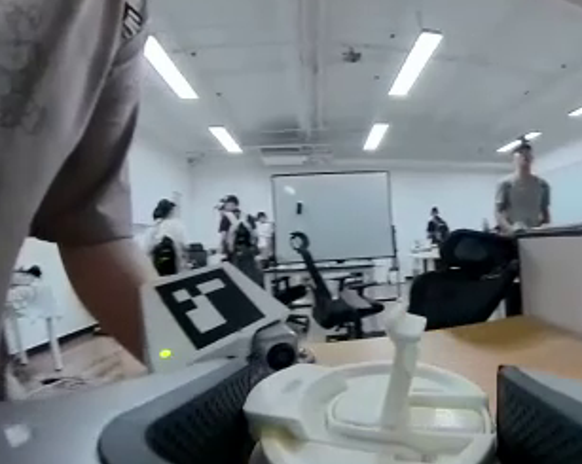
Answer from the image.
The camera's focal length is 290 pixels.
The spot at pixel x=573, y=302 and the spot at pixel x=268, y=74: which one is nearer to the camera? the spot at pixel x=573, y=302
The spot at pixel x=234, y=99 and the spot at pixel x=465, y=290: which one is nearer to the camera? the spot at pixel x=465, y=290
The spot at pixel x=264, y=125 and the spot at pixel x=465, y=12: which one is nearer to the camera? the spot at pixel x=465, y=12
Is the spot at pixel x=243, y=171 out past 2.3 m from the camera? yes
